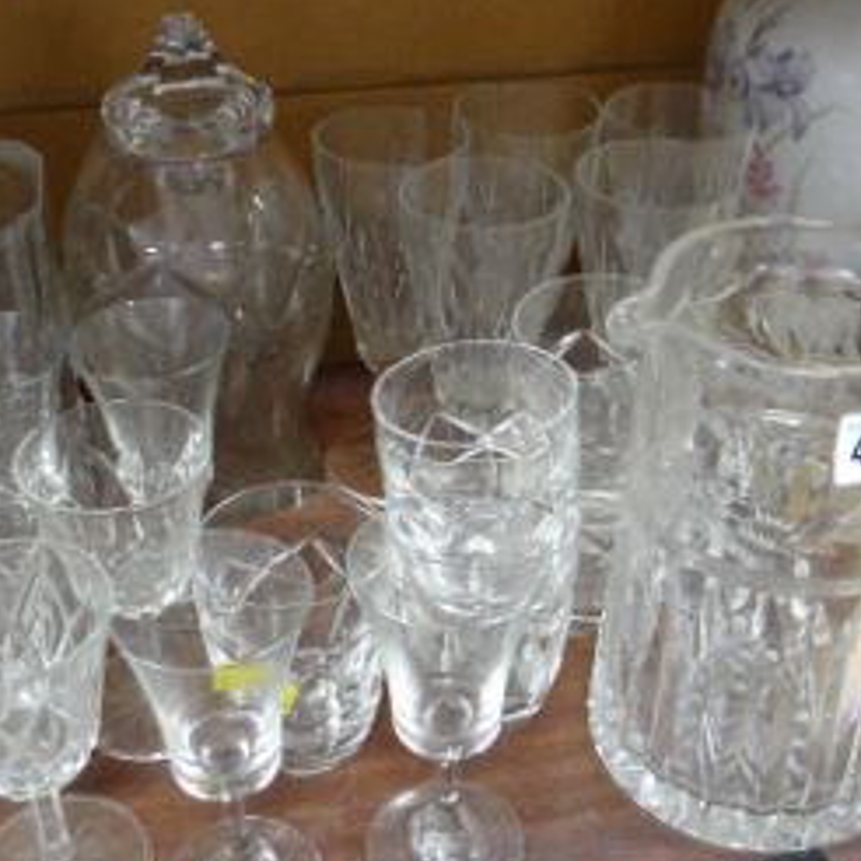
So how far away from us is the lidded crystal jar at pixel column 211, row 239 in this picture (m)?
0.775m
The stemmed glass at pixel column 22, row 729 — depth (m)?
0.644m
Measure the width of the lidded crystal jar at pixel column 211, row 239 from the image. I need it in m.
0.089m
